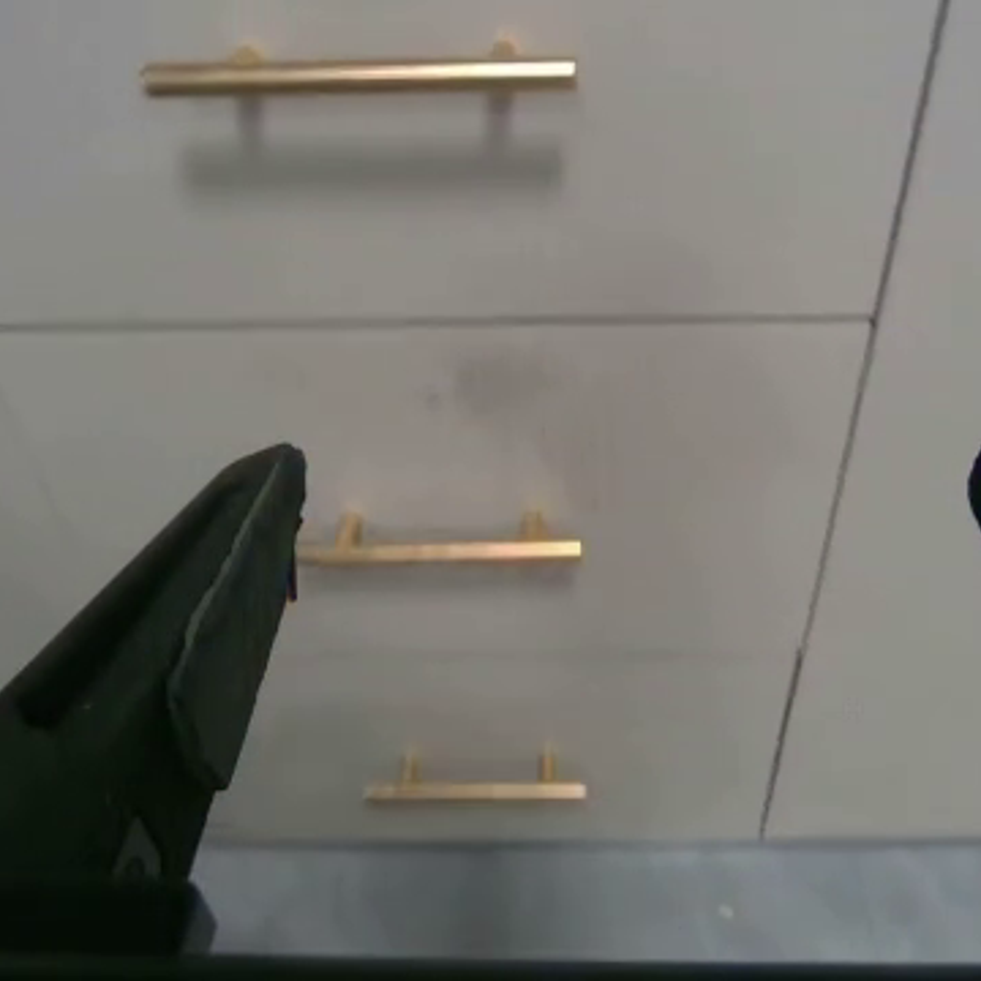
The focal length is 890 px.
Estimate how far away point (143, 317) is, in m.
0.372
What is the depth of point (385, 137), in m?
0.327
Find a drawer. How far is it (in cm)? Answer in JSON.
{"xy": [674, 192], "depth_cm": 34.5}
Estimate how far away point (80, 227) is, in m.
0.346
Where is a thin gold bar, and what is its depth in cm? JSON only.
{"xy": [243, 77], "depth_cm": 28.7}
